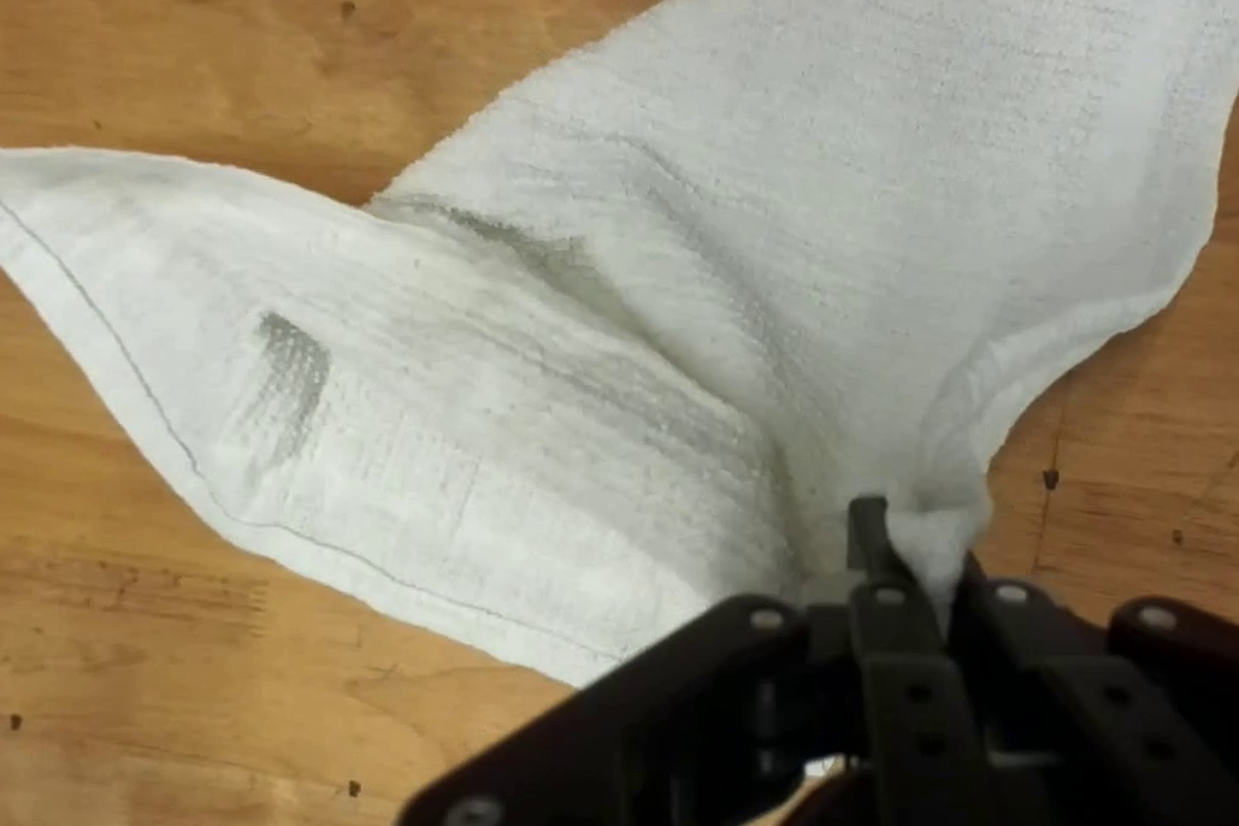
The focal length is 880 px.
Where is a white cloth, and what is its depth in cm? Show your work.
Location: (530, 393)
Edges: (137, 444), (1210, 216)
Apparent size = sqrt((1210 - 137)**2 + (444 - 216)**2) = 1097 px
Real size ~ 34.7 cm
Depth = focal length * real size / apparent size = 880 * 34.7 / 1097 = 27.8 cm
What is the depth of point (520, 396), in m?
0.28
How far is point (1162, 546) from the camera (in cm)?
27.3
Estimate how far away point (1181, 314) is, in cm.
26.5
